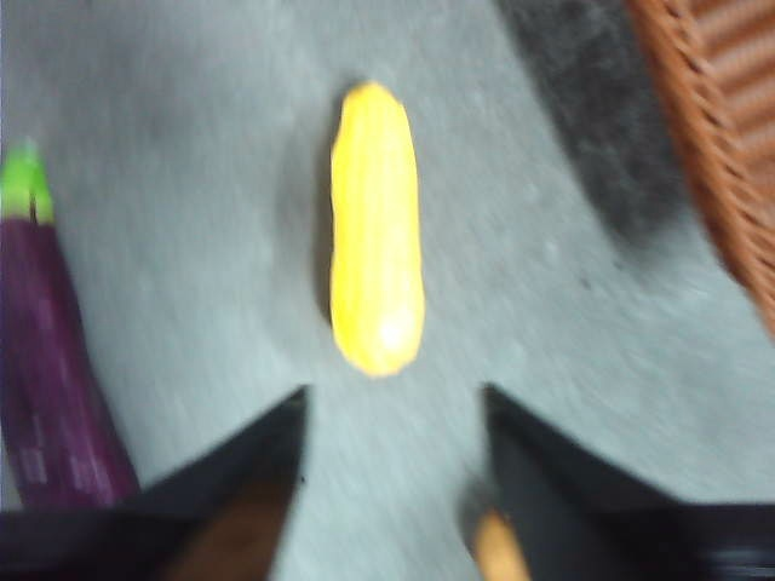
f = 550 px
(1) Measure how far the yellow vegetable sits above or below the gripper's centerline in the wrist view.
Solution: up by 11 mm
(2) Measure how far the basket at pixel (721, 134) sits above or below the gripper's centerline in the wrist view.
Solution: up by 50 mm
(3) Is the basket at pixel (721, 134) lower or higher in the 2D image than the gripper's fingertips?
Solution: higher
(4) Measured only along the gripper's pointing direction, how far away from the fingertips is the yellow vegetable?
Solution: 122 mm
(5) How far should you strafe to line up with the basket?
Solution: right by 150 mm
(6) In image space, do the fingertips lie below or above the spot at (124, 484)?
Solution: above
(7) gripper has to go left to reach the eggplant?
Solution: yes
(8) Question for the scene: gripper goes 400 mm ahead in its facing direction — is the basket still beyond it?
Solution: no
